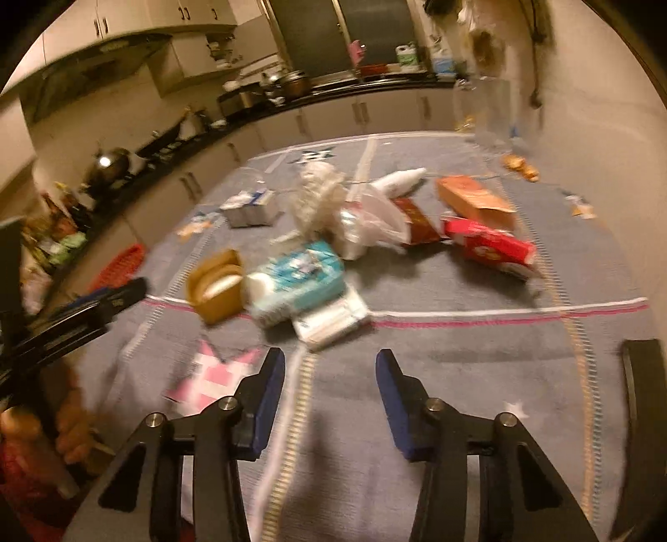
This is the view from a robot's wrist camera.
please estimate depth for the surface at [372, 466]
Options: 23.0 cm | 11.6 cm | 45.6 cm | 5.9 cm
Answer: 11.6 cm
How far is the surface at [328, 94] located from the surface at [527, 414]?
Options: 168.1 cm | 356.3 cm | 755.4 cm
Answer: 168.1 cm
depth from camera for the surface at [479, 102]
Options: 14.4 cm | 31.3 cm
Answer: 31.3 cm
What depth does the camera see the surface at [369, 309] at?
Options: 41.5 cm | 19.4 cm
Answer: 19.4 cm
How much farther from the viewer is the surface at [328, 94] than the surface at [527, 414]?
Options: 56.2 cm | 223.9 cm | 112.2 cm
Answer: 112.2 cm
